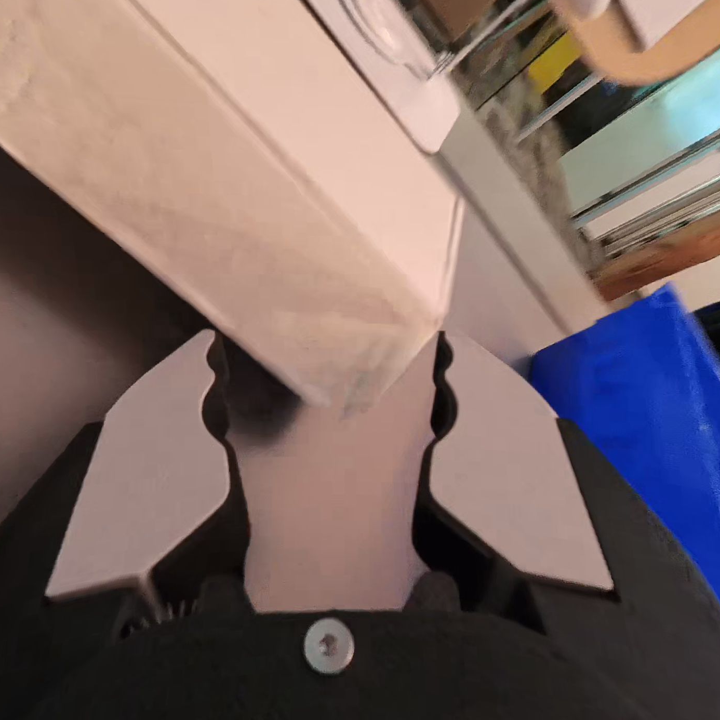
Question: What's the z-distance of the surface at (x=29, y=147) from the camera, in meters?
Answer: 0.099 m or so.

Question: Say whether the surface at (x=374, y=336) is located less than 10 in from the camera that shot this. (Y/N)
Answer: Y.

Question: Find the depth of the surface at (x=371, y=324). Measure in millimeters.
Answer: The depth is 138 mm.

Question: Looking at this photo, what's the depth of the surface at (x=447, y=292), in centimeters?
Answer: It's 16.0 cm away.

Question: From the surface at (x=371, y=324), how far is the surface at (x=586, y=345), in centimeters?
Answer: Best guess: 23.8 cm.

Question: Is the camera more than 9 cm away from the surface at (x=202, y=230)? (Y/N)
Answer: Y.

